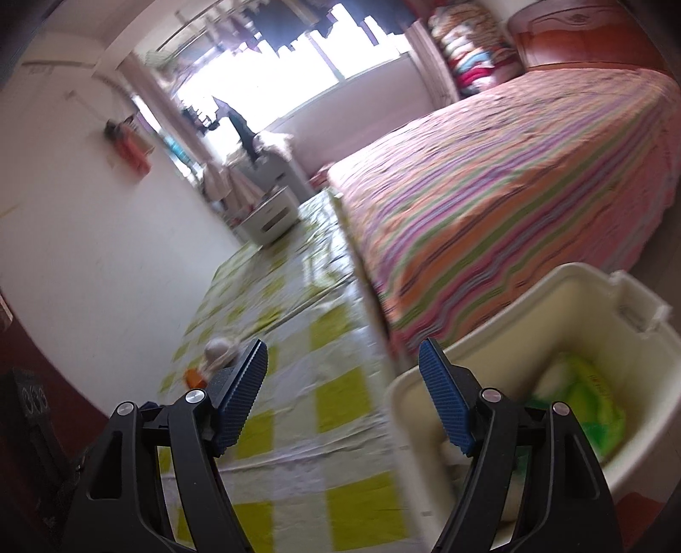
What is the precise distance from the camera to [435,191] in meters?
0.417

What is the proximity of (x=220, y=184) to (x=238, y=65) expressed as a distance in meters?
1.585

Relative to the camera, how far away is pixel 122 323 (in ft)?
2.059

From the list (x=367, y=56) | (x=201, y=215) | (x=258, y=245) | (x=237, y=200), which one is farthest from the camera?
(x=367, y=56)

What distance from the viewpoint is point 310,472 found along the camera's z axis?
0.551 ft

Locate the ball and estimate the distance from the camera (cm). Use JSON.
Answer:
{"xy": [218, 351], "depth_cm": 36.7}

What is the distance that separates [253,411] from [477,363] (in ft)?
0.796

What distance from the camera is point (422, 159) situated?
599 mm

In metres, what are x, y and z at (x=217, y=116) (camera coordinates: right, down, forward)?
(-0.933, -1.211, 1.511)

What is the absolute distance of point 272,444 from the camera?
211 millimetres

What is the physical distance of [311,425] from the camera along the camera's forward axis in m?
0.210

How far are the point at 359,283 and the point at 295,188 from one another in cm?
197.0

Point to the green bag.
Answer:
[591,399]

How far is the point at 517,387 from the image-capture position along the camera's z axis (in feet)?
0.649

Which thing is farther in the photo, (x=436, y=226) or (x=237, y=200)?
(x=237, y=200)

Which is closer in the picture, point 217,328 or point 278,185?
point 217,328

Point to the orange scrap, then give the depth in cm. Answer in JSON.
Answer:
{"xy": [194, 376], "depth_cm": 35.2}

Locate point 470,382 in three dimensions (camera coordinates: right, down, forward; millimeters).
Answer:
(46, 37, 80)

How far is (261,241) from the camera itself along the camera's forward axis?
0.780 metres

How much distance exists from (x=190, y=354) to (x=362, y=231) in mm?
477
